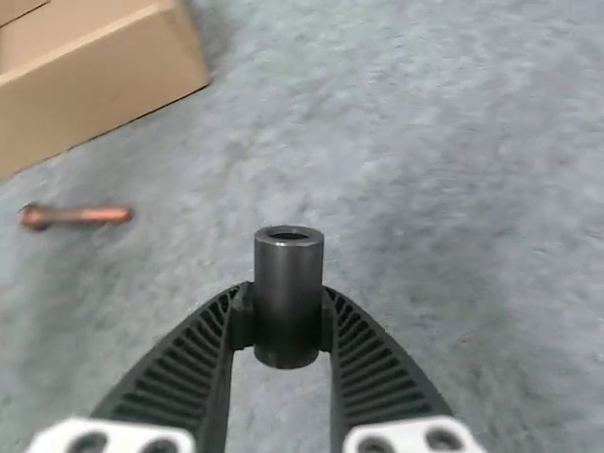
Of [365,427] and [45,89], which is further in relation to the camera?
[45,89]

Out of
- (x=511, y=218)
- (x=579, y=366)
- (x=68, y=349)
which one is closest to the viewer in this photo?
(x=579, y=366)

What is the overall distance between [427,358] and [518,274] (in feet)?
0.20

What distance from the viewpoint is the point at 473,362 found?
20.0 cm

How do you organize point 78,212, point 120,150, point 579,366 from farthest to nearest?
point 120,150 → point 78,212 → point 579,366

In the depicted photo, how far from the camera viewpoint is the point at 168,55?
27.4 centimetres

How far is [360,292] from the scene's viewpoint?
0.737 ft

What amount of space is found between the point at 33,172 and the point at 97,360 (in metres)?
0.15

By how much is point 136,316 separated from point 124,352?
2.0 cm

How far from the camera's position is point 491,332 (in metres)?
0.20

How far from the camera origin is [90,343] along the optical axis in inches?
9.68

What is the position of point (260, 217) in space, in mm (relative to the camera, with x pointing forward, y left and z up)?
(255, 23, 2)

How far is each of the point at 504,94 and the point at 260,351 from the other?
0.707 ft

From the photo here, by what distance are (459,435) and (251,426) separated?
15.9cm

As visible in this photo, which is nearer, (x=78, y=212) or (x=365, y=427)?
(x=365, y=427)

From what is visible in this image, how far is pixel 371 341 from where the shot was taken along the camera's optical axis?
0.10 m

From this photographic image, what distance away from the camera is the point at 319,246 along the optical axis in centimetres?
12.2

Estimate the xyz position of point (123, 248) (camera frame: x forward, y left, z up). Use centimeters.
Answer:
(26.6, 10.8, -1.7)

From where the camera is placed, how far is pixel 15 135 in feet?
0.93

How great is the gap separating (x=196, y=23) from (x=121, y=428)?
0.33 m

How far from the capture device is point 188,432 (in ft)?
0.25

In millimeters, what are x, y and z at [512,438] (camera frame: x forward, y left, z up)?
(185, -93, -94)

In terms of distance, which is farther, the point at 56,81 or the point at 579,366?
the point at 56,81
